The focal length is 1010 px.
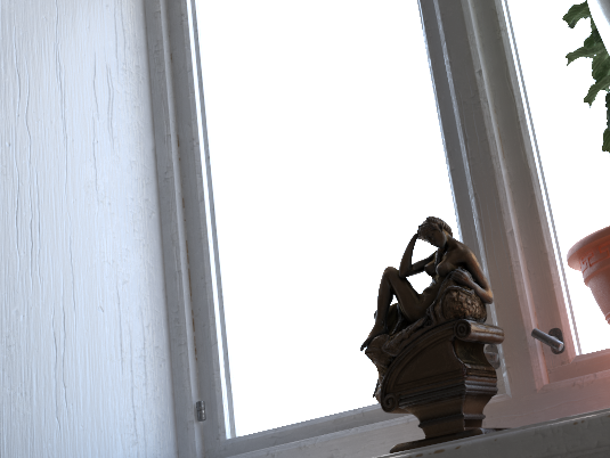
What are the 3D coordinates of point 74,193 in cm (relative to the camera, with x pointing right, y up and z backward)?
(-40, 6, -181)

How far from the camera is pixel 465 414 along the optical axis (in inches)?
54.0

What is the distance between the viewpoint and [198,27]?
2096 mm

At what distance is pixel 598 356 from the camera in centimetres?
144

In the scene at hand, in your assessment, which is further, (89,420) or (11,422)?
(89,420)

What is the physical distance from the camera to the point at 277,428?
1764mm

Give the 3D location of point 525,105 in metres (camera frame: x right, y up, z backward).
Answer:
(0.35, 0.20, -1.59)

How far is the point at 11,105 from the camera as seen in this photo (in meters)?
1.75

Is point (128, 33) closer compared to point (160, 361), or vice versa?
point (160, 361)

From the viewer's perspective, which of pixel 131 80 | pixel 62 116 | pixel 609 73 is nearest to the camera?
pixel 609 73

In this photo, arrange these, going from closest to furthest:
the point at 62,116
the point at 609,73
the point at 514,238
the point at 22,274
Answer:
the point at 609,73 < the point at 514,238 < the point at 22,274 < the point at 62,116

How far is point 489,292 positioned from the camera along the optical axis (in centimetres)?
143

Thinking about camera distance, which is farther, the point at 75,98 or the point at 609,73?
the point at 75,98

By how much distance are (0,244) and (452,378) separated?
2.48ft

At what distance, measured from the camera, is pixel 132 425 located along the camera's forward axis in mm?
1777

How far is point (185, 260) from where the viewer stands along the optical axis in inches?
76.4

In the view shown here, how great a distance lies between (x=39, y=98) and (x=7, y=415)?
55 cm

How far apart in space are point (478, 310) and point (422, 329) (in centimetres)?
8

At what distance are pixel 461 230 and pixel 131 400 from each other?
64cm

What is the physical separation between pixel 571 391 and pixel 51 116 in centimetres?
101

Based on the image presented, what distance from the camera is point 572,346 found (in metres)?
1.47

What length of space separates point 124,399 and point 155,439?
9 centimetres

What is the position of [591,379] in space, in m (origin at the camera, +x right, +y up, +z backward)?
(0.40, -0.21, -1.41)
